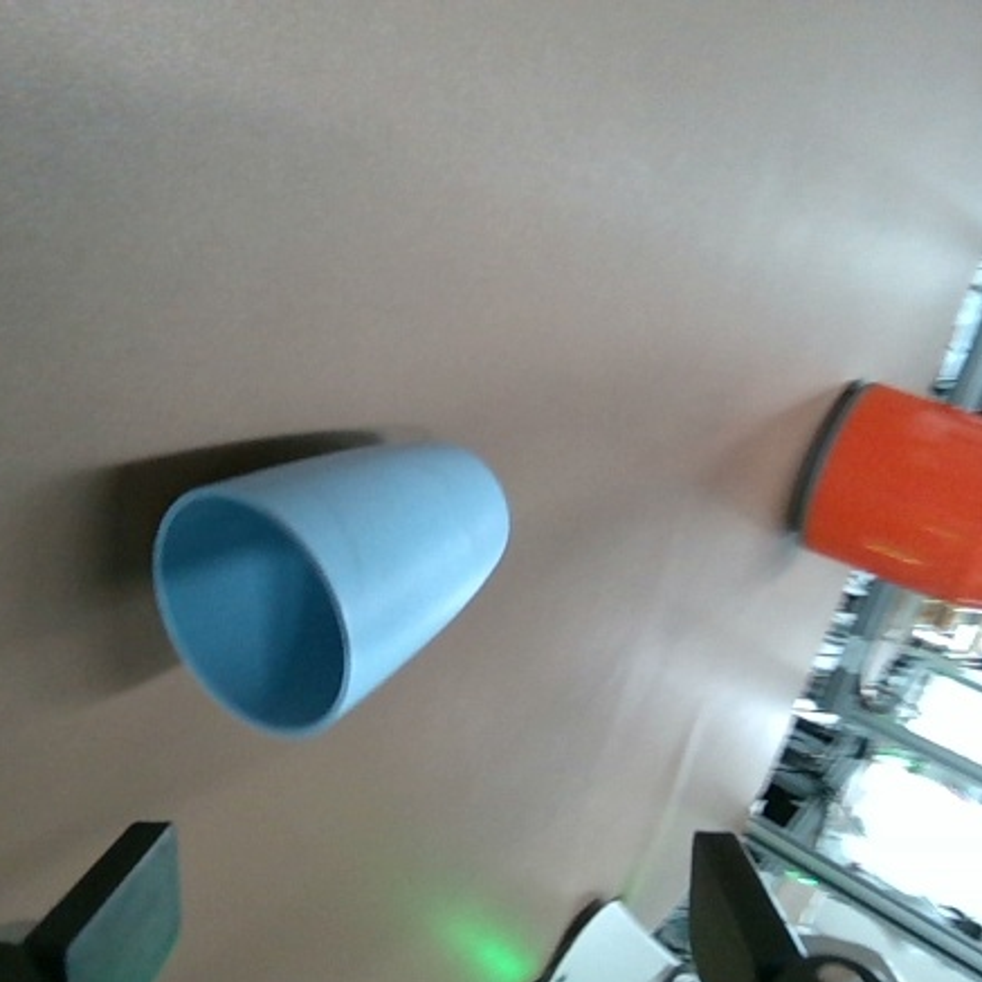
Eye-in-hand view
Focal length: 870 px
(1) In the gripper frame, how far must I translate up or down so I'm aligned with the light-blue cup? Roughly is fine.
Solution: Up: 32 mm
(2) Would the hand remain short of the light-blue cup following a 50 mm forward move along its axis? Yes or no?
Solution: Yes
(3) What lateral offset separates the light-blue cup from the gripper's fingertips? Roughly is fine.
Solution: Left: 59 mm
